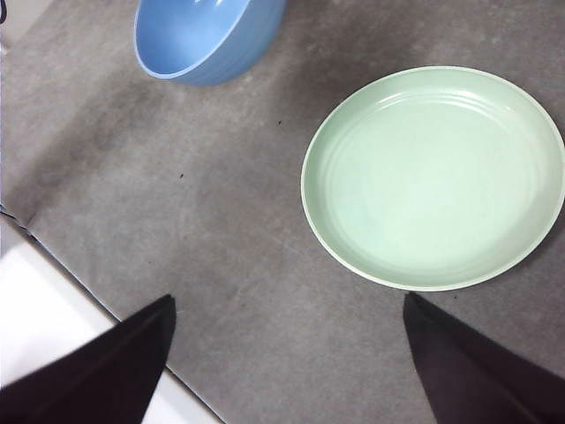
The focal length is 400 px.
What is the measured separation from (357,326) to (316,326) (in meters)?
0.03

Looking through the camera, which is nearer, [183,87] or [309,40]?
[309,40]

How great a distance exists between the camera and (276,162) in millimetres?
404

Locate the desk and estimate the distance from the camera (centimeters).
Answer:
(203, 222), 40.4 centimeters

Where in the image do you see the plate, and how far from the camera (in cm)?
(433, 177), 33.7 cm

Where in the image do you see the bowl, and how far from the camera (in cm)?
(207, 40), 42.3 cm

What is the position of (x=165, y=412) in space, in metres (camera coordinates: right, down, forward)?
(-0.104, 0.170, 0.337)

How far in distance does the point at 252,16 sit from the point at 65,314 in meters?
0.34

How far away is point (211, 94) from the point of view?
1.558ft

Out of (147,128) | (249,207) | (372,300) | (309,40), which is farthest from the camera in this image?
(147,128)

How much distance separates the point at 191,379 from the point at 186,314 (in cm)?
5.7

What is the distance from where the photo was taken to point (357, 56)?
1.387 ft

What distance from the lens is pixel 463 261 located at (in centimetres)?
30.2

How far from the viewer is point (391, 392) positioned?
28.8 centimetres

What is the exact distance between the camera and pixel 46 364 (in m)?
0.40

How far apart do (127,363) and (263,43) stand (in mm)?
278

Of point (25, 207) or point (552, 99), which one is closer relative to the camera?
point (552, 99)

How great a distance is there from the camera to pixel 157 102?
50.1 centimetres

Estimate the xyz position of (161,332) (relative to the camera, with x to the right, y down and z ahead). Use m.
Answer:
(-0.035, 0.034, 0.110)

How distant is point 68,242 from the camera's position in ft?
1.50
